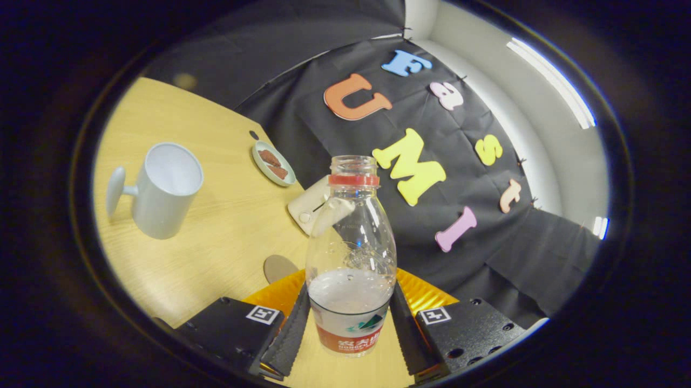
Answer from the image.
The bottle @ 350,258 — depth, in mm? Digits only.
92

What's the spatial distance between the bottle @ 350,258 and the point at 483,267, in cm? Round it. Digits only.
121

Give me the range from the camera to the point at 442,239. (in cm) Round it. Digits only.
82

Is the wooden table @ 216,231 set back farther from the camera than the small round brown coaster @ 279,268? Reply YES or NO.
NO

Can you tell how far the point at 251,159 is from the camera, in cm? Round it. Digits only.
46

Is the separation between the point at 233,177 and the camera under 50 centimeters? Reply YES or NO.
YES

